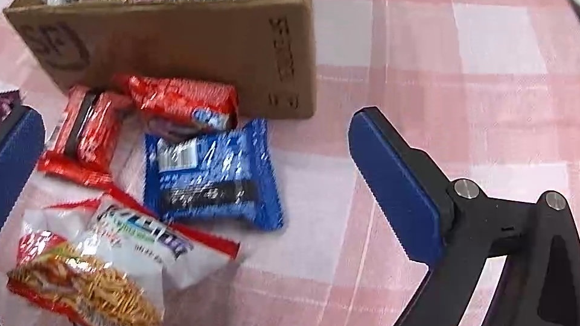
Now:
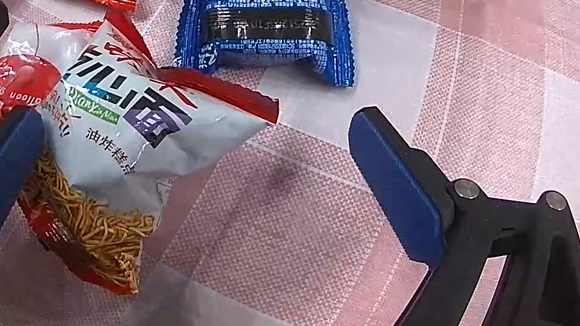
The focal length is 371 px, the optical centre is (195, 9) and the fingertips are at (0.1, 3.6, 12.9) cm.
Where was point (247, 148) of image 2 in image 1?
[208, 282]
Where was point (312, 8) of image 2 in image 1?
[238, 179]
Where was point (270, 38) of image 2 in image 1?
[209, 205]
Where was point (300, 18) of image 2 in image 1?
[230, 187]
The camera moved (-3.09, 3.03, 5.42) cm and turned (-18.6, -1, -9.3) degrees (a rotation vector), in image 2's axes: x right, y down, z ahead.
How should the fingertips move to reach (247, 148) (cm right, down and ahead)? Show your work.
Same point in image 1: (208, 282)
Lens distortion: too large to triangulate
Depth by eye: about 14.0 cm
Right of the camera: about 2.1 cm
Down from the camera: about 5.6 cm
Offset = (right, down, depth) - fingertips = (2.1, 5.6, 14.0) - (0.1, 3.6, 12.9) = (2.0, 2.0, 1.1) cm
Between the fingers? no
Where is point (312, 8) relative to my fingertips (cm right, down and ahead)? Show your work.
Same point in image 1: (238, 179)
Lens distortion: significant, but it mostly cancels in the depth
With the camera's turn undone = (238, 179) rotated by (18.6, 1, 9.3) degrees = (224, 53)
Shift in x = 224 - 312 = -88 px
Pixels from centre = 224 - 195 = 29 px
Depth = (focal length * move right - pixels from centre * move ahead) / shift = (371 * (-3.09) - 29 * 5.42) / (-88) = (-1146.39 - 157.18) / (-88) = -1303.57 / (-88) = 14.8 cm
Right of the camera: about 4.9 cm
Down from the camera: about 0.0 cm
Offset = (right, down, depth) - fingertips = (4.9, 0.0, 14.8) - (0.1, 3.6, 12.9) = (4.8, -3.6, 1.9) cm
Between the fingers? no
